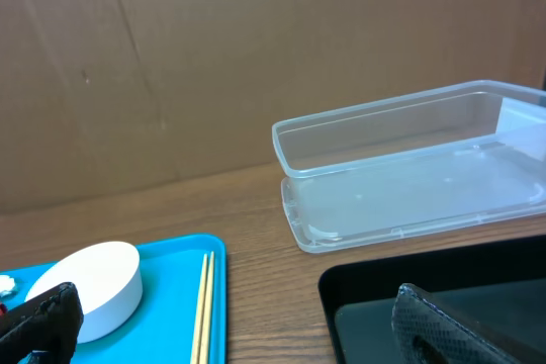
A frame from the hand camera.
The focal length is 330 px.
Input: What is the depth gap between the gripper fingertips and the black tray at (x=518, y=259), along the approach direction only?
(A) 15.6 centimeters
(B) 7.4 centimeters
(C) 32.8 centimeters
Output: (A) 15.6 centimeters
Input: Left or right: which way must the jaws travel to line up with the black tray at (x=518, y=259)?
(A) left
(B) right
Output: (B) right
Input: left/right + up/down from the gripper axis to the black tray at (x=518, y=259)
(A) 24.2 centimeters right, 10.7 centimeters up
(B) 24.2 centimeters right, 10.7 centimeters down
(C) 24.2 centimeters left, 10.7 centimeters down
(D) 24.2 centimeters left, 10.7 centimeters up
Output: (B) 24.2 centimeters right, 10.7 centimeters down
